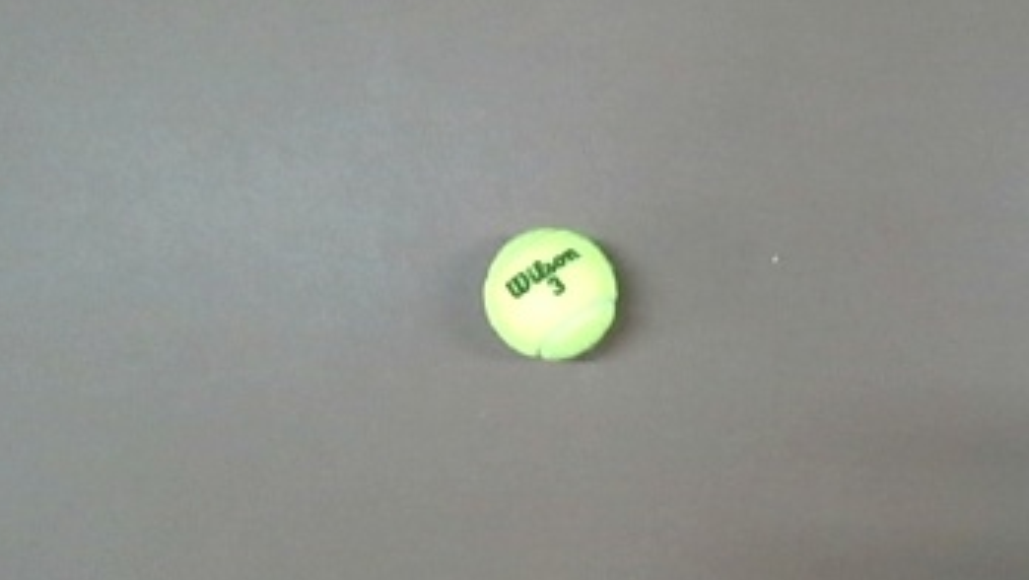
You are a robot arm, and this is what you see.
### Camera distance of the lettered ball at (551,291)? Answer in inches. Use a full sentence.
The camera is separated from the lettered ball at (551,291) by 22.6 inches.

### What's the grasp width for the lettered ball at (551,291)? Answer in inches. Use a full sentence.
A gripper closing on the lettered ball at (551,291) needs an opening of about 2.7 inches.

